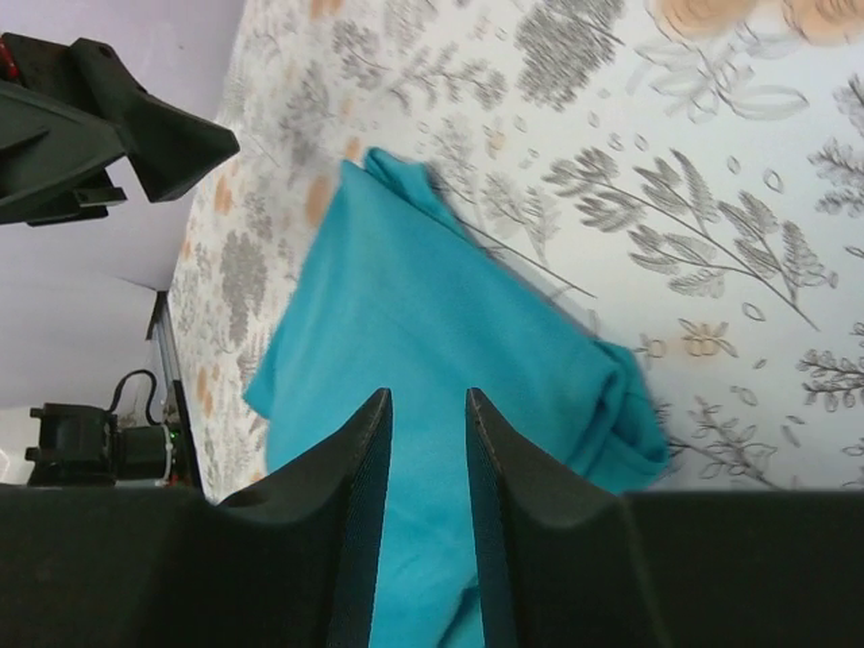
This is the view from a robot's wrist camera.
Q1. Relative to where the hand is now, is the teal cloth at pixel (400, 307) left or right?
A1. left

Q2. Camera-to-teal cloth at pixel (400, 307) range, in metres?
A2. 0.244 metres

